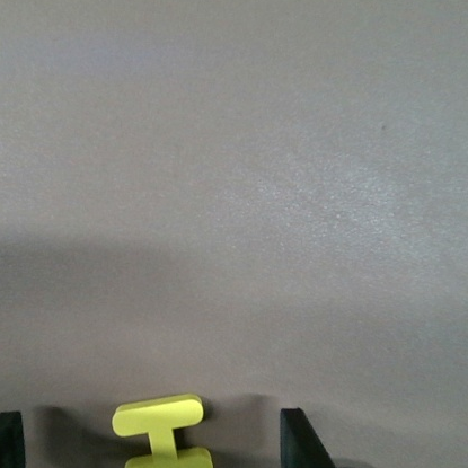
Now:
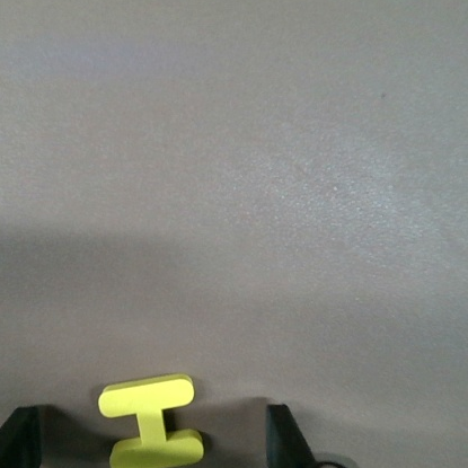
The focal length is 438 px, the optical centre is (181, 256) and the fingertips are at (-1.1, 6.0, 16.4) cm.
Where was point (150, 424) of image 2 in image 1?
[161, 443]
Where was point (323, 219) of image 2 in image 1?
[326, 245]
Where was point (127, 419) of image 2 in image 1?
[138, 437]
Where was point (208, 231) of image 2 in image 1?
[215, 257]
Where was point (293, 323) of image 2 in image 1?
[299, 345]
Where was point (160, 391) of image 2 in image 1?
[171, 411]
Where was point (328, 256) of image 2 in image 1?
[332, 281]
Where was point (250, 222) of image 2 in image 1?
[257, 249]
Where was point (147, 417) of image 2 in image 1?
[158, 436]
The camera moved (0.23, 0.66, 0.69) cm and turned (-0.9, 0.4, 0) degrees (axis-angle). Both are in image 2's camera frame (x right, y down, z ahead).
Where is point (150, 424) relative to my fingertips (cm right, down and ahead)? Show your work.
Same point in image 1: (161, 443)
Lens distortion: small
Without the rotation = (161, 443) rotated by (0.9, -0.4, 0) degrees = (158, 435)
Disparity in y = 435 - 424 = 11 px
Pixels from centre = 435 - 256 = 179 px
Depth = (focal length × move down - pixels from centre × move ahead) / disparity = (438 × 0.66 - 179 × 0.69) / 11 = (289.08 - 123.51) / 11 = 165.57 / 11 = 15.1 cm
Right of the camera = (x - centre x) × depth / focal length = (150 - 181) × 15.1 / 438 = -1.1 cm
Down from the camera = (y - centre y) × depth / focal length = (424 - 256) × 15.1 / 438 = 5.8 cm
Offset = (right, down, depth) - fingertips = (-1.1, 5.8, 15.1) - (-1.1, 6.0, 16.4) = (0.0, -0.2, -1.3) cm
Between the fingers? yes
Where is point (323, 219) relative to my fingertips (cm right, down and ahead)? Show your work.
Same point in image 1: (326, 245)
Lens distortion: small
Without the rotation = (326, 245) rotated by (0.9, -0.4, 0) degrees = (323, 238)
Disparity in y = 238 - 219 = 19 px
Pixels from centre = 238 - 256 = -18 px
Depth = (focal length × move down - pixels from centre × move ahead) / disparity = (438 × 0.66 - (-18) × 0.69) / 19 = (289.08 - (-12.42)) / 19 = 301.5 / 19 = 15.9 cm
Right of the camera = (x - centre x) × depth / focal length = (323 - 181) × 15.9 / 438 = 5.2 cm
Down from the camera = (y - centre y) × depth / focal length = (219 - 256) × 15.9 / 438 = -1.3 cm
Offset = (right, down, depth) - fingertips = (5.2, -1.3, 15.9) - (-1.1, 6.0, 16.4) = (6.3, -7.3, -0.5) cm
Between the fingers? no
